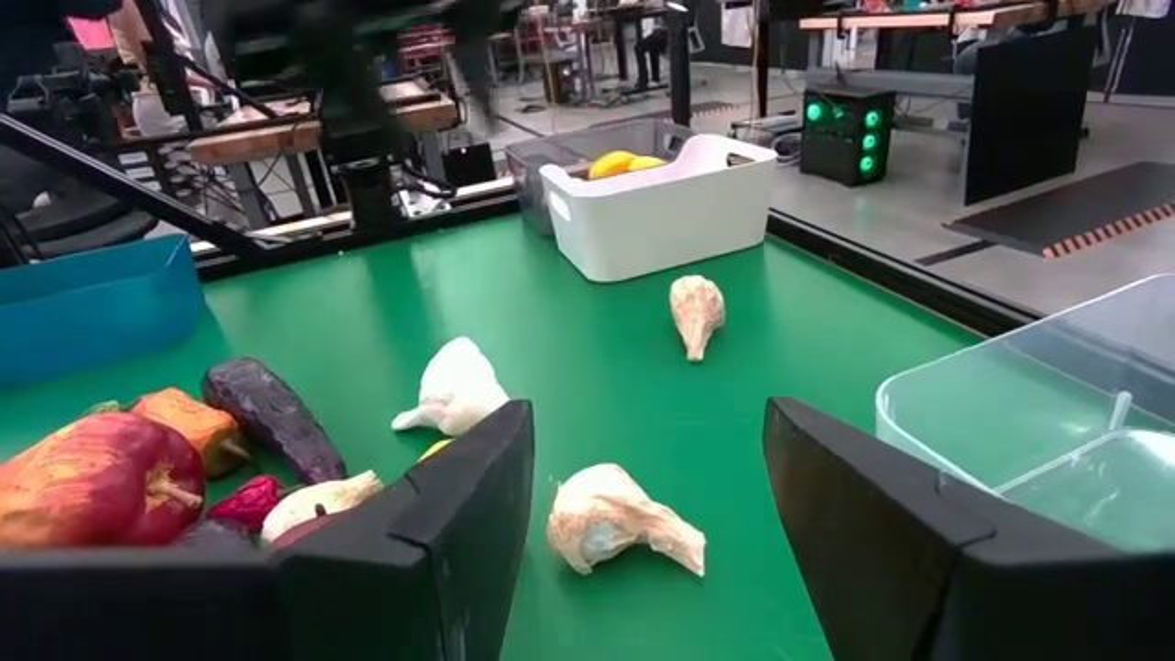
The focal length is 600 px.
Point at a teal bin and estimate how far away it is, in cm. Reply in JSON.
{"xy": [100, 305], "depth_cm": 49.3}
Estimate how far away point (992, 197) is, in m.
2.86
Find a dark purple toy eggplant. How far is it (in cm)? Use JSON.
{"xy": [246, 392], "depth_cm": 35.5}
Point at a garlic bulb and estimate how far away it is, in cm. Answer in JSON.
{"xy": [606, 516], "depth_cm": 24.9}
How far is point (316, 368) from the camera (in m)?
0.46
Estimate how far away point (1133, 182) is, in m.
2.81
